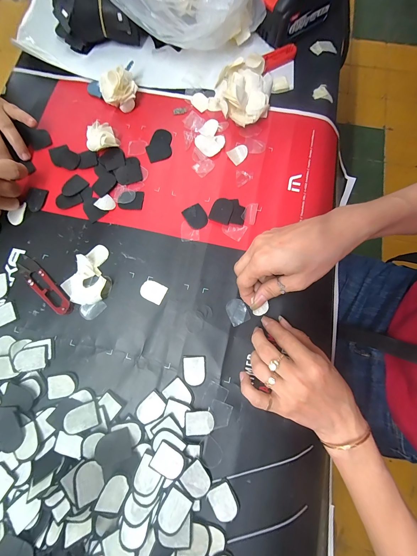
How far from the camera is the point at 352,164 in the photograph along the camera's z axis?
1.187 m

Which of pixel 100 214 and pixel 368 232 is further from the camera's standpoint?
pixel 100 214

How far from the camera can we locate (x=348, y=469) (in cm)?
23.2

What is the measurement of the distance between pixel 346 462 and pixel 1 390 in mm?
365

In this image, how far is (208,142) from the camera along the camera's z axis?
344 mm

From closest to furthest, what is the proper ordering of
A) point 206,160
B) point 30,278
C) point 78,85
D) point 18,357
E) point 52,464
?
point 52,464 < point 18,357 < point 30,278 < point 206,160 < point 78,85

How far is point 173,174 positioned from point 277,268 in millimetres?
206

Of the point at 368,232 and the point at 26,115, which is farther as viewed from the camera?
the point at 26,115

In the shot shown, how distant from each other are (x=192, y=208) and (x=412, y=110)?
1604 millimetres

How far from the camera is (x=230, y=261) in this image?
1.007 feet

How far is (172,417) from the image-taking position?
262mm

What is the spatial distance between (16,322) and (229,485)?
1.000 feet

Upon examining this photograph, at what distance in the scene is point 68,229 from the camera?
12.69 inches

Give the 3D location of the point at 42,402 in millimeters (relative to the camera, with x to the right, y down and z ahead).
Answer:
(-184, 138, 267)

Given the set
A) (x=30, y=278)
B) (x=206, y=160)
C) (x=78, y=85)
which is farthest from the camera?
(x=78, y=85)

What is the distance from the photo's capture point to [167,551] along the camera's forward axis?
22.3 centimetres

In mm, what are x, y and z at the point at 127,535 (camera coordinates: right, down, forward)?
(-75, 238, 223)

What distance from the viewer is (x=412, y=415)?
0.320 meters

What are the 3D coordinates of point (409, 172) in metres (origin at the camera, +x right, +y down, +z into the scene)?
(0.954, -0.504, 1.147)

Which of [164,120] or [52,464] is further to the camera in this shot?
[164,120]

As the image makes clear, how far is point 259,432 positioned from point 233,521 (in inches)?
3.28

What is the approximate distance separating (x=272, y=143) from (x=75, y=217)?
293 mm

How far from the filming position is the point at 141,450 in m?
0.251
